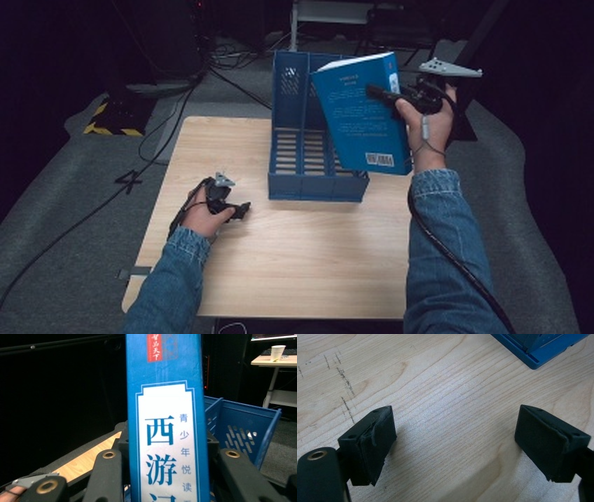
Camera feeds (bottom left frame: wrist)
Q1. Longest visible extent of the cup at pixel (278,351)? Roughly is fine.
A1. 11 cm.

